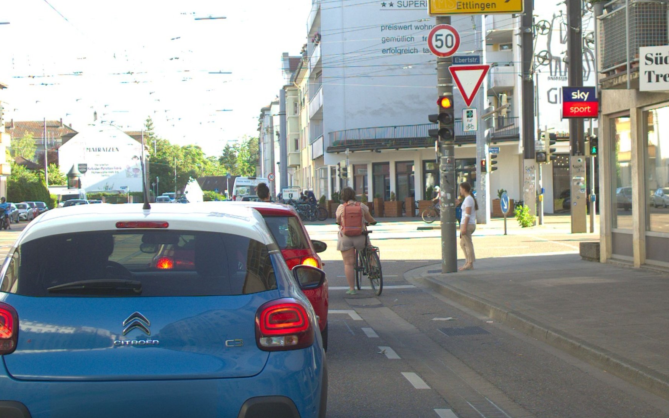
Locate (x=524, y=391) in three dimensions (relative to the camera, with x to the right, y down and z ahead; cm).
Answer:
(148, 141, 1017)

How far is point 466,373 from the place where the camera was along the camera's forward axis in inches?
452

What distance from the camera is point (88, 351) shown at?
558 centimetres

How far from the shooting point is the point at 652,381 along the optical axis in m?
9.93

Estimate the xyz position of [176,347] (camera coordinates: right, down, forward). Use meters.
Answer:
(-0.67, 0.59, 5.57)

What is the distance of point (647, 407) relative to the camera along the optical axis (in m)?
9.20

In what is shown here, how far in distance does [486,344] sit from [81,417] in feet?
27.3

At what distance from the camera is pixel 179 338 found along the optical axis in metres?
5.60

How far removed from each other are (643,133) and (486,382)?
37.5ft

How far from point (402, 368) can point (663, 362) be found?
7.64ft

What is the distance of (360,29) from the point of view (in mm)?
73819

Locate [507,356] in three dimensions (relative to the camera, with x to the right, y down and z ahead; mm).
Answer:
(1610, 1369, 12171)

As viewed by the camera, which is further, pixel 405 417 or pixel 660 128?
pixel 660 128

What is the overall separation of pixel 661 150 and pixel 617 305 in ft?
20.2

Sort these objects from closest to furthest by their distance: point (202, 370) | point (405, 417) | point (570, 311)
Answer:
point (202, 370)
point (405, 417)
point (570, 311)

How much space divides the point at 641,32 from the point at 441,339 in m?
7.29

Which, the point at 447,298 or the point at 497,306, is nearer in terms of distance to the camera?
the point at 497,306

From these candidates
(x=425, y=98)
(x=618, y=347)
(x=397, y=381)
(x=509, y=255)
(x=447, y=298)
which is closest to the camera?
(x=397, y=381)

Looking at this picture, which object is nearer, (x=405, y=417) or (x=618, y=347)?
(x=405, y=417)

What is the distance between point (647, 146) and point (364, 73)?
175 ft

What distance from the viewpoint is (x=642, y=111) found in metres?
21.3

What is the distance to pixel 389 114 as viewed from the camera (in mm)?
73998

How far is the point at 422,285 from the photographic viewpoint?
21.6 metres
